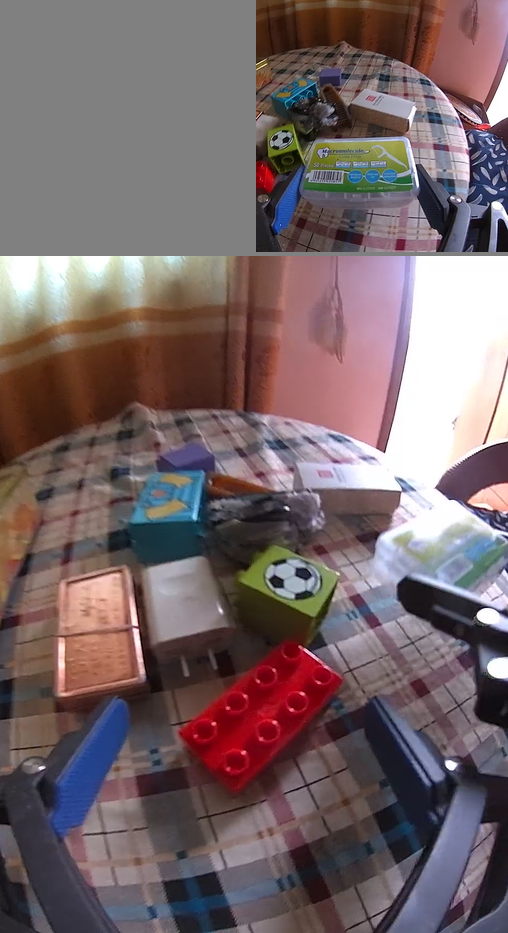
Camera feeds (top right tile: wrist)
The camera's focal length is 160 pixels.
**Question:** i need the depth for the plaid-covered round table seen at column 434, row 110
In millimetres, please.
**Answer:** 233mm

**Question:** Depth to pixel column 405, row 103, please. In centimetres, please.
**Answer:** 19.9cm

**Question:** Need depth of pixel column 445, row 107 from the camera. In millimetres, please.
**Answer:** 243mm

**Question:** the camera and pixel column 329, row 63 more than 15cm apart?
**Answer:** yes

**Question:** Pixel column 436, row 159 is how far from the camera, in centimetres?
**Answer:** 16.6cm

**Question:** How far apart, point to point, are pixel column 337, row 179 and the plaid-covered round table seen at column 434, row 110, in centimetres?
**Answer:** 18.5cm

